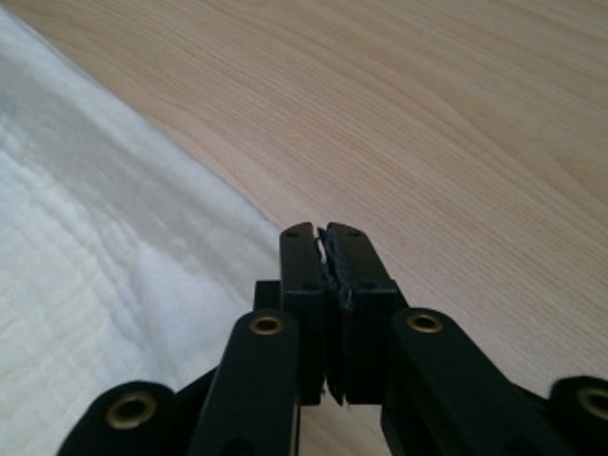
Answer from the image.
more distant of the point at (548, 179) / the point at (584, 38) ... the point at (584, 38)
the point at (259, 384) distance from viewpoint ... 6 cm
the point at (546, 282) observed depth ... 16 cm
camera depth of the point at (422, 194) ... 18 cm
